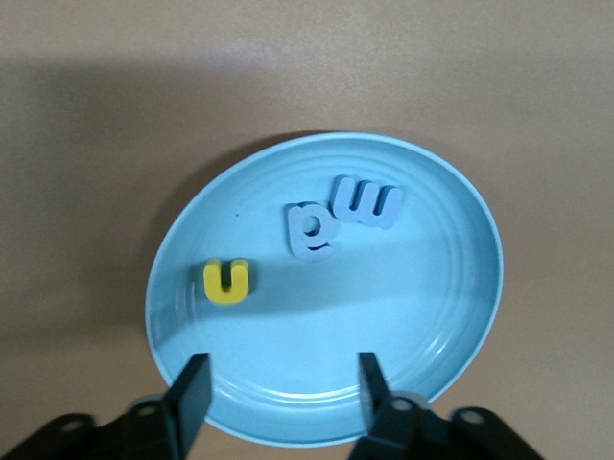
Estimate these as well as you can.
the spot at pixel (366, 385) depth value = 5.1 inches
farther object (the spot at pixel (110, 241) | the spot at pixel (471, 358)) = The spot at pixel (471, 358)
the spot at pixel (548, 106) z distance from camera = 8.1 inches
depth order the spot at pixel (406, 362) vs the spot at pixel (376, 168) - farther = The spot at pixel (406, 362)
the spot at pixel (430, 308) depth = 9.1 inches
